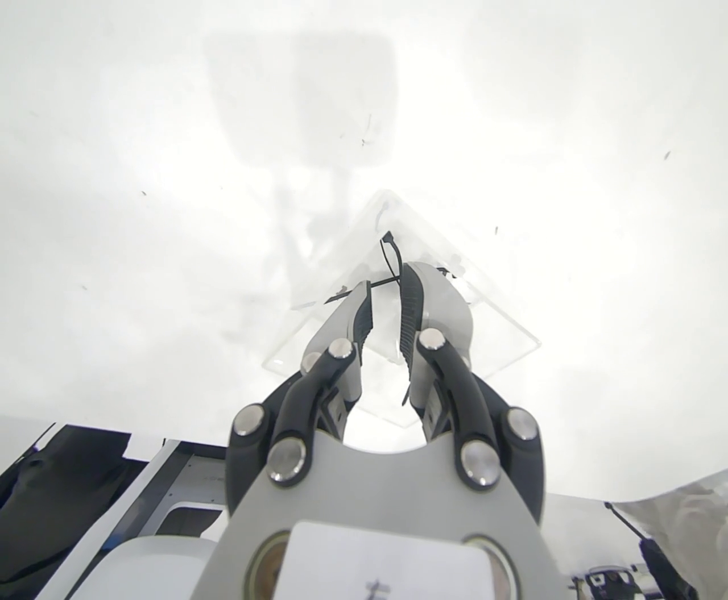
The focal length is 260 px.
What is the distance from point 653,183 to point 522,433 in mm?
135

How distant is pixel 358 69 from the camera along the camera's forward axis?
0.093 metres

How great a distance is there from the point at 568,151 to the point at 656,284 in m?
0.109

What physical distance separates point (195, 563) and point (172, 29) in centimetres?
50.1

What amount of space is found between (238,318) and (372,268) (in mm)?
89

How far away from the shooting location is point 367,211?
12.2cm

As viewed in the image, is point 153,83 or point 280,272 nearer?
point 153,83

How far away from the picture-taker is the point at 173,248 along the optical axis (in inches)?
5.04

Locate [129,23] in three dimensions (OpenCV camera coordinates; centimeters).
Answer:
(-8.6, -8.7, 8.4)

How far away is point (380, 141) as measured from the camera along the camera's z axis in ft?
0.348

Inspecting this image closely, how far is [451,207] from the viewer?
0.122 metres

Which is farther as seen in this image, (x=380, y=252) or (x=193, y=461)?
(x=193, y=461)

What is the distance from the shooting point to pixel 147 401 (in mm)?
195

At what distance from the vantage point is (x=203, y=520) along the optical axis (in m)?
0.527

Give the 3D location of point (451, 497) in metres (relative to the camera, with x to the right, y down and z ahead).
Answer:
(0.014, 0.045, 0.052)

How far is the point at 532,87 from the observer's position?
9.8 cm

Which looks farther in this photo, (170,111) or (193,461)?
(193,461)
